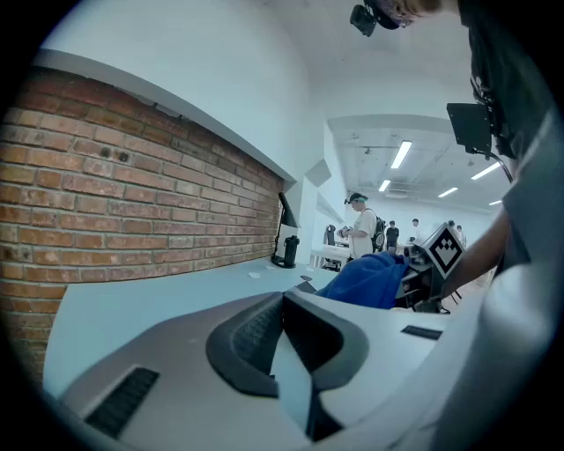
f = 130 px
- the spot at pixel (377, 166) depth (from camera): 3543 mm
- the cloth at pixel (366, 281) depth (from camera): 162 mm
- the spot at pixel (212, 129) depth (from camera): 483 mm
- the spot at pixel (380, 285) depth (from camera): 150 mm
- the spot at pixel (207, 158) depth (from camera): 553 mm
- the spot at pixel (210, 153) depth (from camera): 559 mm
